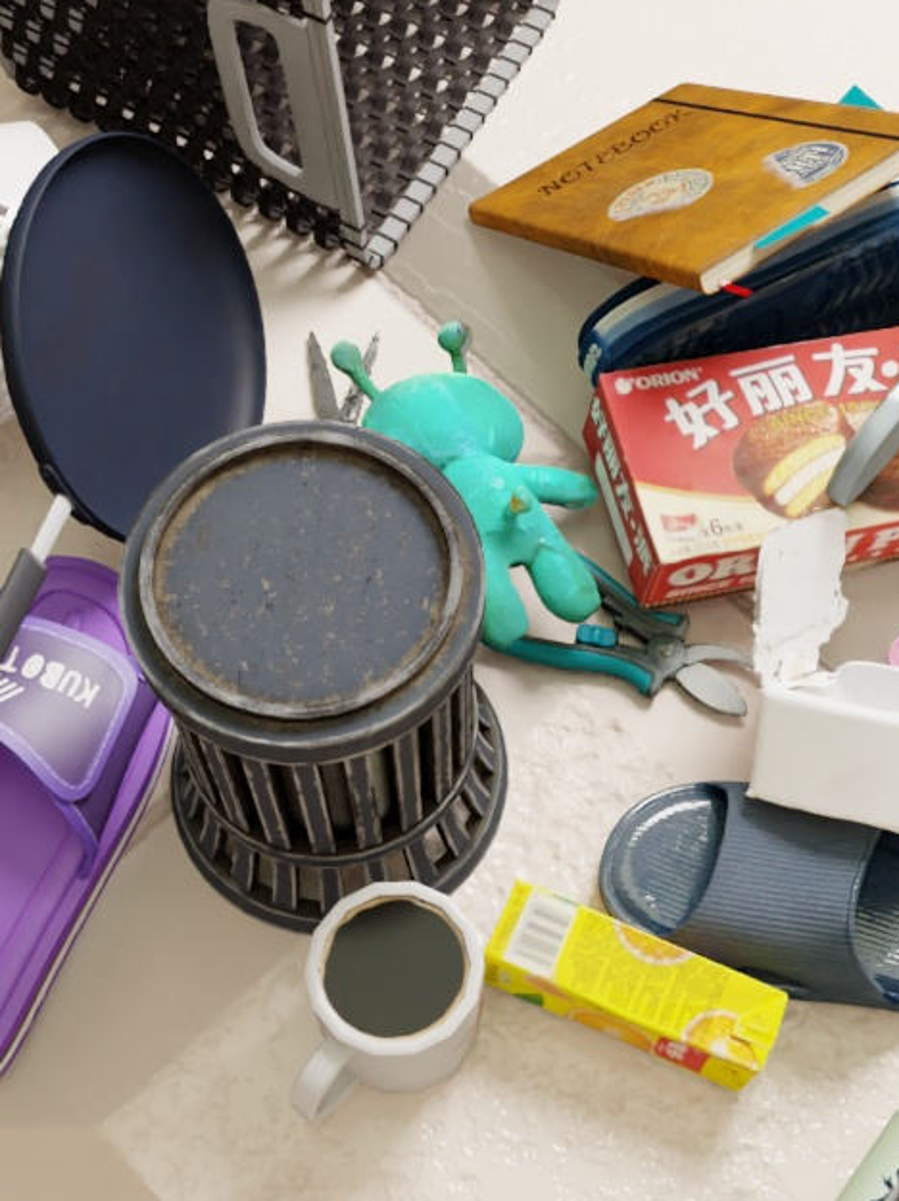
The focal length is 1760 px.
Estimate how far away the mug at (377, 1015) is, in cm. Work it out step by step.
Edge pixels: (387, 881), (387, 1091)
Real size parallel to the image plane ≈ 9.3 cm
Size in the image = 1091 - 881 = 210 px
Distance from the camera = focal length · real size / size in the image = 1760 · 9.3 / 210 = 77.9 cm
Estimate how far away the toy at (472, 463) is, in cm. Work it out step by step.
Edge pixels: (342, 341), (516, 640)
Real size parallel to the image plane ≈ 17.6 cm
Size in the image = √((516 - 342)² + (640 - 341)²) = 346 px
Distance from the camera = focal length · real size / size in the image = 1760 · 17.6 / 346 = 89.5 cm
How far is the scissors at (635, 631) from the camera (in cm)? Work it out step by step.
Edge pixels: (498, 648), (747, 710)
Real size parallel to the image plane ≈ 13.2 cm
Size in the image = √((747 - 498)² + (710 - 648)²) = 257 px
Distance from the camera = focal length · real size / size in the image = 1760 · 13.2 / 257 = 90.4 cm
